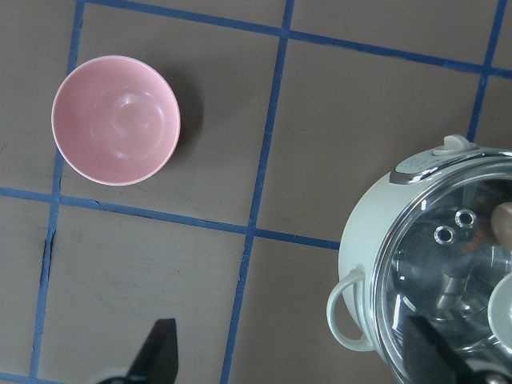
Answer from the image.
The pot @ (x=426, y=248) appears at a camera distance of 414 mm.
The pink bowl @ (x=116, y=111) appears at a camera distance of 431 mm.
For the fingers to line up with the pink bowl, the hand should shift 178 mm left.
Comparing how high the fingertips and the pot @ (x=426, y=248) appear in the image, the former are lower.
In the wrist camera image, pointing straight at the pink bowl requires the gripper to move up.
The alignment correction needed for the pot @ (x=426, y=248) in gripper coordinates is 175 mm right and 31 mm down.
